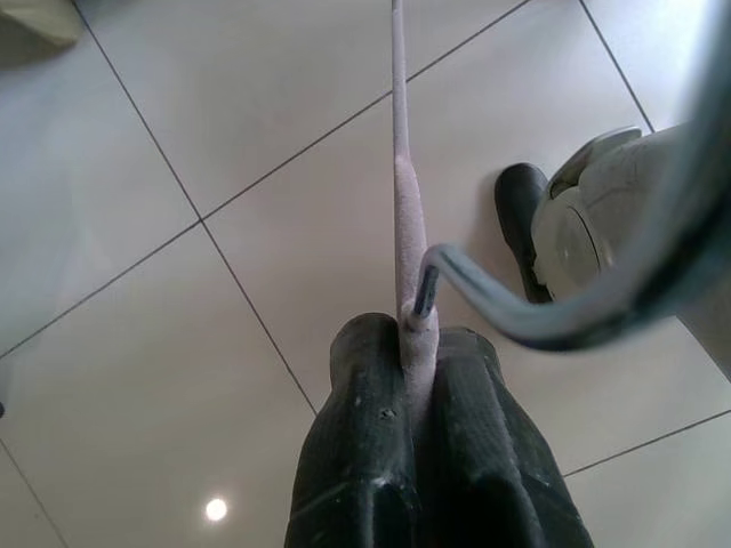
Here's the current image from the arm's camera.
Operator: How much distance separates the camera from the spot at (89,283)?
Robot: The depth is 78.1 cm.
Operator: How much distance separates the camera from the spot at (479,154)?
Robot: The depth is 56.5 cm.
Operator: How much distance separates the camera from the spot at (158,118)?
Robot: The depth is 66.3 cm.
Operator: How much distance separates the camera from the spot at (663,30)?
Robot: The depth is 50.3 cm.
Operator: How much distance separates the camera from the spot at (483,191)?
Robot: The depth is 57.3 cm.
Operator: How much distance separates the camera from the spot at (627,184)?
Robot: The depth is 20.7 cm.
